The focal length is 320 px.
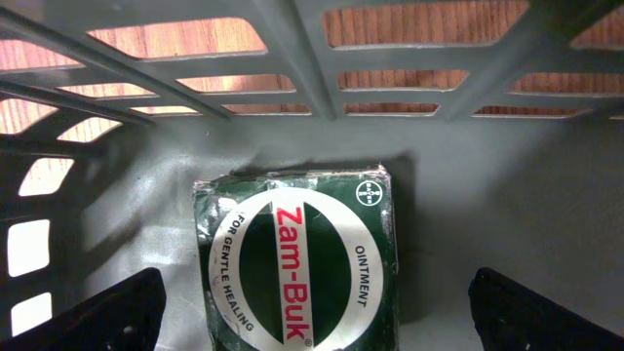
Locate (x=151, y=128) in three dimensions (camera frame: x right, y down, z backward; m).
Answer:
(-0.081, -0.024, -0.156)

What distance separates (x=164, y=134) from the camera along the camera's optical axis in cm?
15.5

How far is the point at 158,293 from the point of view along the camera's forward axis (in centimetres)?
9.3

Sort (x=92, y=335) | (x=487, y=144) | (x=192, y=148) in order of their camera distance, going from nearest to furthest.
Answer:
1. (x=92, y=335)
2. (x=487, y=144)
3. (x=192, y=148)

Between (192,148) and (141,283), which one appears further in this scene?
(192,148)

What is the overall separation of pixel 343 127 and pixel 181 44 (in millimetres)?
90

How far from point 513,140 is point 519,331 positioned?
0.274ft

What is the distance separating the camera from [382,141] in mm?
139

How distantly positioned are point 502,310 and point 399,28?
4.52 inches

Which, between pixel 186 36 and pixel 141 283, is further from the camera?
pixel 186 36

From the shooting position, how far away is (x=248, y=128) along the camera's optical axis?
0.149 m

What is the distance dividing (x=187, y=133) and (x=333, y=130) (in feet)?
0.233

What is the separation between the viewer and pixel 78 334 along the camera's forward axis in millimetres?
63

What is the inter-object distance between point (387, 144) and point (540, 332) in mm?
88

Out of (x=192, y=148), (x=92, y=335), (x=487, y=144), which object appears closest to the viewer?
(x=92, y=335)

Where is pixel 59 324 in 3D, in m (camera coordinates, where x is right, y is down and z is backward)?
(-0.050, 0.029, -0.062)

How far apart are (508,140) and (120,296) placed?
0.479 feet

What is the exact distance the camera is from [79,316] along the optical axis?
0.065m

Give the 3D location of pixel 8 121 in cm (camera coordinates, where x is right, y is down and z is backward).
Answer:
(-16.3, -2.9, -16.6)

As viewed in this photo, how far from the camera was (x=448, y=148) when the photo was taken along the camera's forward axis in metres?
0.135

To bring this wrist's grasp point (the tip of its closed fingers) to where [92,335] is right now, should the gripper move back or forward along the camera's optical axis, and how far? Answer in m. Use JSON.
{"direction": "back", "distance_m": 0.029}

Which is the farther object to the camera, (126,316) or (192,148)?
(192,148)

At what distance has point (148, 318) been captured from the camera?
0.087m

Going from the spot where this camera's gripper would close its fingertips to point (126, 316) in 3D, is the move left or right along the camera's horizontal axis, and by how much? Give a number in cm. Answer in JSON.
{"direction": "left", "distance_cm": 4.6}

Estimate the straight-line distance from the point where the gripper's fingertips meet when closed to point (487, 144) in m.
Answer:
0.095

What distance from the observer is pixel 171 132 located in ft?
0.506

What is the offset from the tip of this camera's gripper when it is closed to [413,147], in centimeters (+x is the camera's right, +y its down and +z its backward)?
(4.4, -4.6, -4.2)
